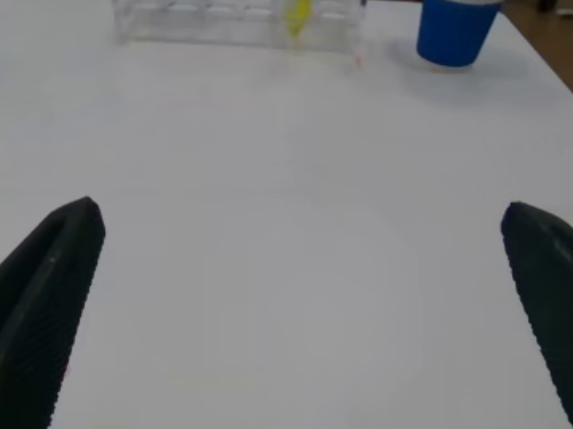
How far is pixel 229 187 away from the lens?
35.0cm

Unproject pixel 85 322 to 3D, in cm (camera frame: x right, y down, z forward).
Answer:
(-10.2, 5.5, 25.5)

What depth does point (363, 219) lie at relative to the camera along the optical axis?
335 mm

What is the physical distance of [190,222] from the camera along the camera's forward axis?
12.58 inches

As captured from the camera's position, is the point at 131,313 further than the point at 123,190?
No

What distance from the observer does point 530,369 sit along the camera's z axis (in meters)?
0.256

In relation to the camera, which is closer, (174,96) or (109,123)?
(109,123)

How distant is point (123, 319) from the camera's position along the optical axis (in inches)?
10.15

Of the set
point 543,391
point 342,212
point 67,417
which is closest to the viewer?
point 67,417

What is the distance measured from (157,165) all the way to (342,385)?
0.205 metres

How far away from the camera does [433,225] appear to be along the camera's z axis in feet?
1.100

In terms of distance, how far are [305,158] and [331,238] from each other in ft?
0.282

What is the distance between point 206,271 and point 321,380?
90 millimetres

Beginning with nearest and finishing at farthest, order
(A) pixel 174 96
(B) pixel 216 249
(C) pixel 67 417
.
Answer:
(C) pixel 67 417 → (B) pixel 216 249 → (A) pixel 174 96

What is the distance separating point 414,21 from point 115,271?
476mm

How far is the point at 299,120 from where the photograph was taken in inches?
16.69

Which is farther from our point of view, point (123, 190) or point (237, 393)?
point (123, 190)

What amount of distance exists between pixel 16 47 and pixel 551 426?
1.713 feet

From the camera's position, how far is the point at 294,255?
304 millimetres

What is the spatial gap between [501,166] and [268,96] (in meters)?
0.196

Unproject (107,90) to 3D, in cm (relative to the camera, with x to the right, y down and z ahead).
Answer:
(-15.3, -10.6, 44.0)

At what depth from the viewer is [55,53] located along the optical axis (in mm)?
486

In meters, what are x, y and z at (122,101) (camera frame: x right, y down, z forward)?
(-0.136, -0.093, 0.428)
